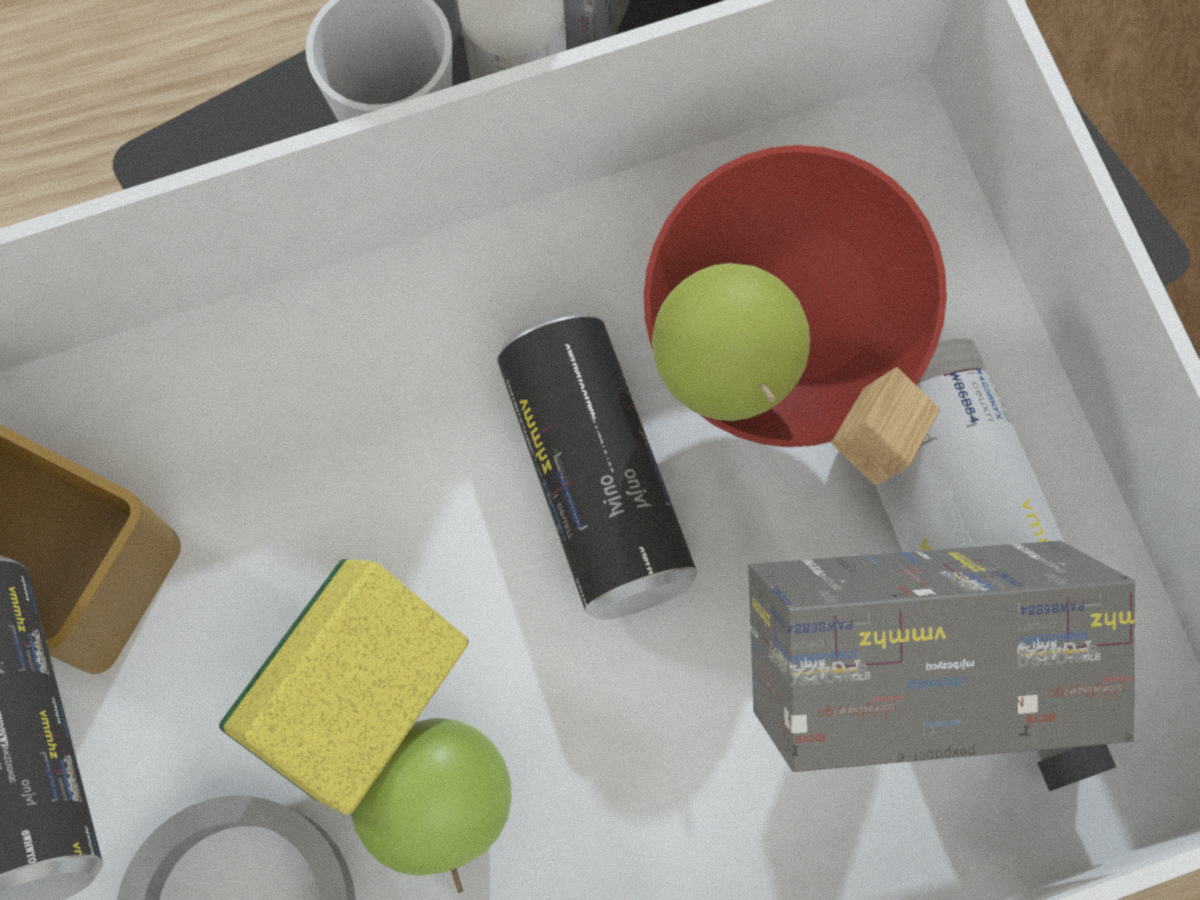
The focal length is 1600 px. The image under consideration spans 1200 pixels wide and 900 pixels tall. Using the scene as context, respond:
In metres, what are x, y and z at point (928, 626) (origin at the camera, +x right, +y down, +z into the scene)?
(0.120, 0.064, 0.586)

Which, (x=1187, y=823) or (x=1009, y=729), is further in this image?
(x=1187, y=823)

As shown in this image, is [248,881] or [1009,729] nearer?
[1009,729]

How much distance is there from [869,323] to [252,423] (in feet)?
0.967

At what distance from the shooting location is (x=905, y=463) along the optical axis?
64.4 cm

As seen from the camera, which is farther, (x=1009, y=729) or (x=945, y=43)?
(x=945, y=43)

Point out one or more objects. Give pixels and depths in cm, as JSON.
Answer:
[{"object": "box", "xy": [941, 654], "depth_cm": 58.8}, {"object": "sponge", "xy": [345, 684], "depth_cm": 64.3}]

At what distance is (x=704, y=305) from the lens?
2.145ft

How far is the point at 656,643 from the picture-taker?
0.735 metres

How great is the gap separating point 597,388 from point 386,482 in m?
0.116

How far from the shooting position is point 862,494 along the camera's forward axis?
75.4 cm

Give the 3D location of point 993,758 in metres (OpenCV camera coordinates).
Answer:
(0.176, 0.138, 0.719)

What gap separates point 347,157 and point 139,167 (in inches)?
6.56

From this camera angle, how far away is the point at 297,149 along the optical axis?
0.680 metres

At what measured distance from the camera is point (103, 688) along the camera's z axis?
2.403ft

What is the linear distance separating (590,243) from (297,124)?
164mm

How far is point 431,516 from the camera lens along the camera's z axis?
75.4cm

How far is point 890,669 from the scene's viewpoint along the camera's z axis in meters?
0.586
